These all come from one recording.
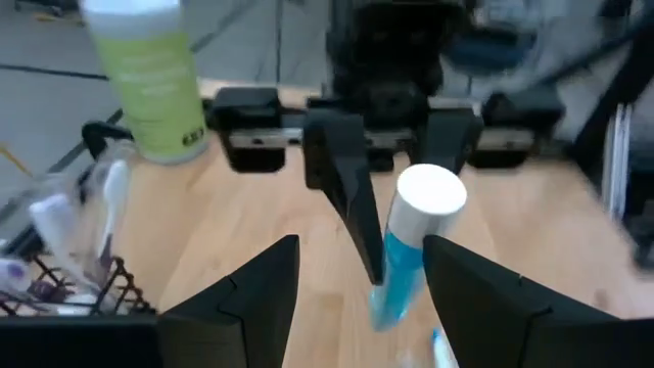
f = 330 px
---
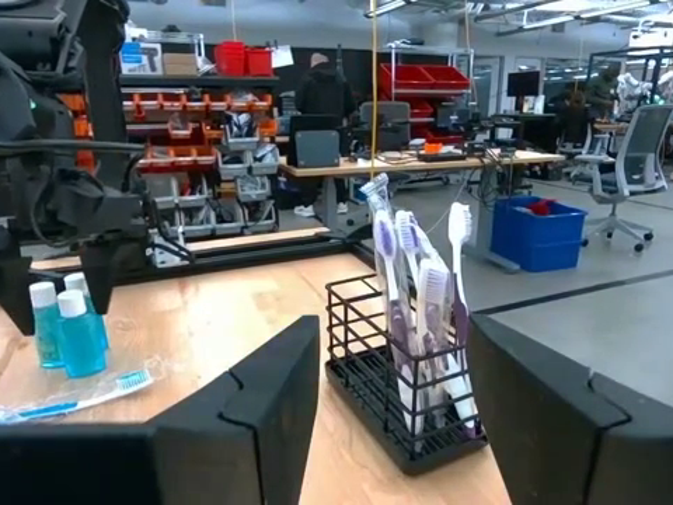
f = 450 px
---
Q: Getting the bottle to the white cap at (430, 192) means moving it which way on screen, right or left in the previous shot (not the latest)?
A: right
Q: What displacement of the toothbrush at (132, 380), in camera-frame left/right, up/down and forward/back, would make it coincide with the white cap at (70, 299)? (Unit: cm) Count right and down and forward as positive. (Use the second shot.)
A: (-6, -8, -1)
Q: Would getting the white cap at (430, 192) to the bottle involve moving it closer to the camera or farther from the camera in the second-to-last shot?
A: farther
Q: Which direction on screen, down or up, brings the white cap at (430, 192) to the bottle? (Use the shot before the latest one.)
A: up
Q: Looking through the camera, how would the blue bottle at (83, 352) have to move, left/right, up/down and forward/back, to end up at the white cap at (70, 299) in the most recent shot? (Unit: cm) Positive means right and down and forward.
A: (+0, -6, -2)
